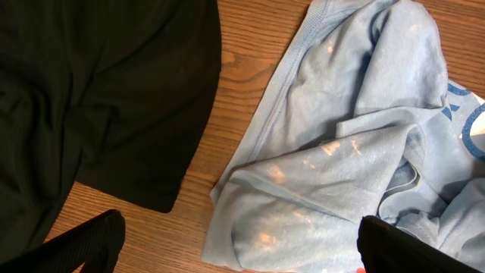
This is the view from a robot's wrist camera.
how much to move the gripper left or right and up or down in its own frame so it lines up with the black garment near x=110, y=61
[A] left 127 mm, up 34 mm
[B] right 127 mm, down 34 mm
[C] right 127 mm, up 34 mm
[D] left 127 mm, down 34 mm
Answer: A
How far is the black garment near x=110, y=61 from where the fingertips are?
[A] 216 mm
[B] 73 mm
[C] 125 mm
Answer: A
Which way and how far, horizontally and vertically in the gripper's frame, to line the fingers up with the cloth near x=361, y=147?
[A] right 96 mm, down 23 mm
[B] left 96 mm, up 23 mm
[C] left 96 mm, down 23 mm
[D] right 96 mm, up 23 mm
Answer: A
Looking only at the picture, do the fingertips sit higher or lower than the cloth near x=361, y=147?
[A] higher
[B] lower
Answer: B
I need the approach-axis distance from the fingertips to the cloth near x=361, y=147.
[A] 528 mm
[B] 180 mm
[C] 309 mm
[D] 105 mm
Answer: D
